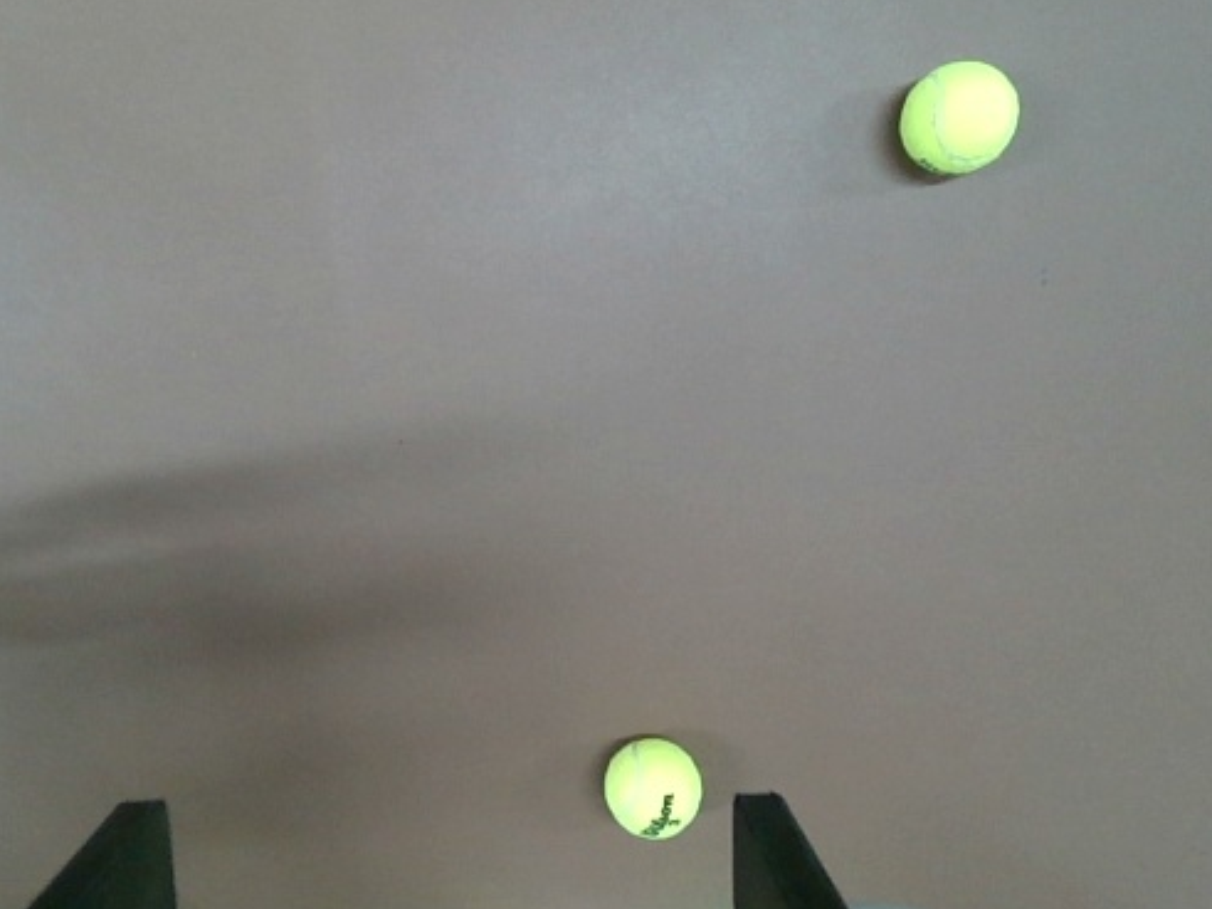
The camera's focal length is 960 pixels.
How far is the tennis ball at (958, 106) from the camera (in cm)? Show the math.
Actual span ~ 6.4 cm
Endpoints: (958, 62), (958, 174)
Span in pixels = 174 - 62 = 112 px
Distance = focal length * actual span / span in pixels = 960 * 6.4 / 112 = 54.9 cm
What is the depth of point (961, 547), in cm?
66.9
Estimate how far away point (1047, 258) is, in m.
0.627
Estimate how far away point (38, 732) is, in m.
0.711
